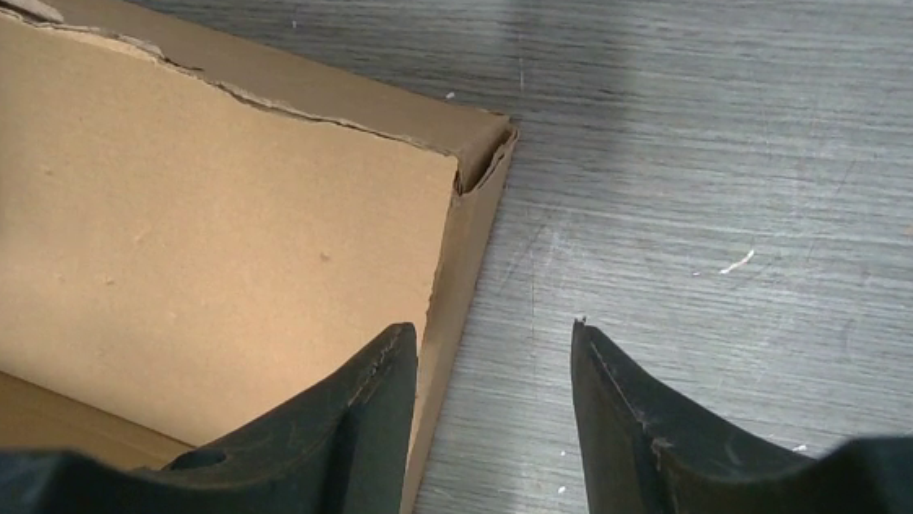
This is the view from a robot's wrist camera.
finger-to-paper box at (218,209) gap ... 13 cm
